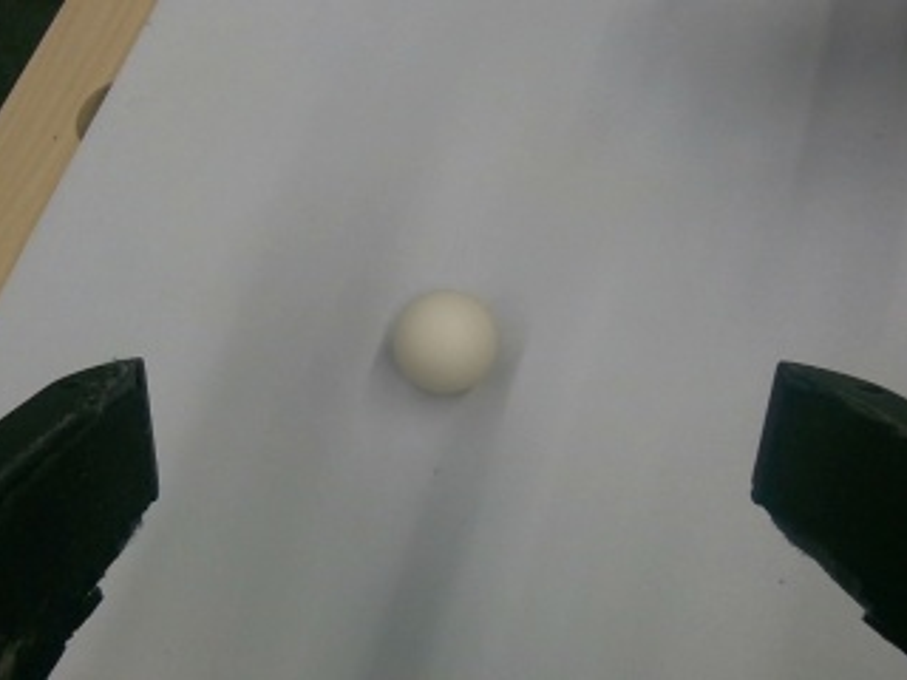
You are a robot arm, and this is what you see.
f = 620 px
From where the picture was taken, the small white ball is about 22.8 centimeters away.
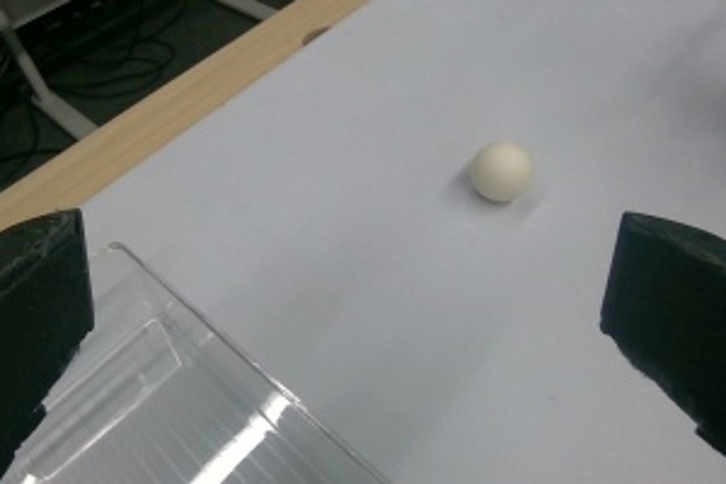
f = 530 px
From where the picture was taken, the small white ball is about 34.1 centimeters away.
